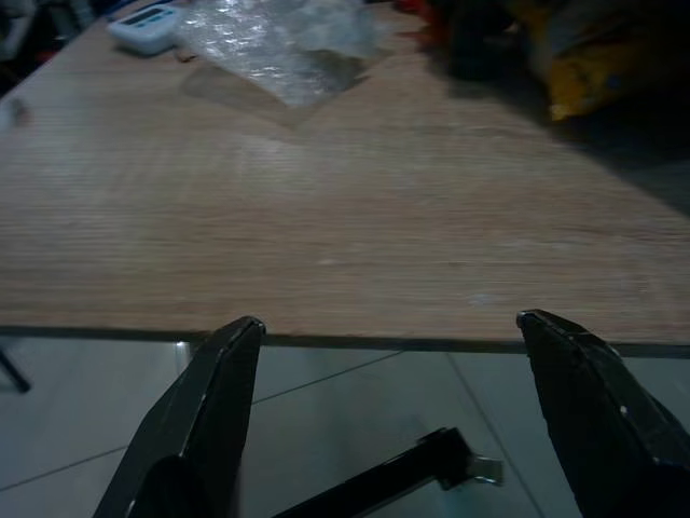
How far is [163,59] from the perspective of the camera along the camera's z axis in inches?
11.04

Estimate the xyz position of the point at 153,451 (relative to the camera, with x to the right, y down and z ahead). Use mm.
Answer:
(-29, 29, 64)

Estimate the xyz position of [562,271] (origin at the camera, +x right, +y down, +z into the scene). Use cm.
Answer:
(7.2, 0.4, 14.7)

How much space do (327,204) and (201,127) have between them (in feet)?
0.297

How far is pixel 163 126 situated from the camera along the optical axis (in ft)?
0.727

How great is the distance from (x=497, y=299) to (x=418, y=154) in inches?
3.41

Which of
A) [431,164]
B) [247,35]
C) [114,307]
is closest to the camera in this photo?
[114,307]

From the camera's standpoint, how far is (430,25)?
299 millimetres

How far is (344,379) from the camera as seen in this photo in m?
0.943

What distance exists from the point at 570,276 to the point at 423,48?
0.653 ft

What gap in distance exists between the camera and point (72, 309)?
141mm

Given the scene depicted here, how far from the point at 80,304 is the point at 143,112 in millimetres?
132

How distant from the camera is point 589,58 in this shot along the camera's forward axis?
0.718 ft

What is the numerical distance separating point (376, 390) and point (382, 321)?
32.61 inches

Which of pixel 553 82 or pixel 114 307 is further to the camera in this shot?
pixel 553 82

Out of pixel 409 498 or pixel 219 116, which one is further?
pixel 409 498

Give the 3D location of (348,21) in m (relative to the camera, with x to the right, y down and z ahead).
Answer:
(-0.001, -0.132, 0.241)

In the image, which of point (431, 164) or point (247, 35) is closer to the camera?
point (431, 164)

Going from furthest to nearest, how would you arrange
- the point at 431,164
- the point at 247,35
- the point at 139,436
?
the point at 247,35 > the point at 431,164 > the point at 139,436

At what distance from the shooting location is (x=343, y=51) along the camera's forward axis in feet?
0.806

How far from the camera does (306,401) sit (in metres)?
0.908

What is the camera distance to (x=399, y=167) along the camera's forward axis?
0.631ft

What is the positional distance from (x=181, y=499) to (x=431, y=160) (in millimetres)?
164
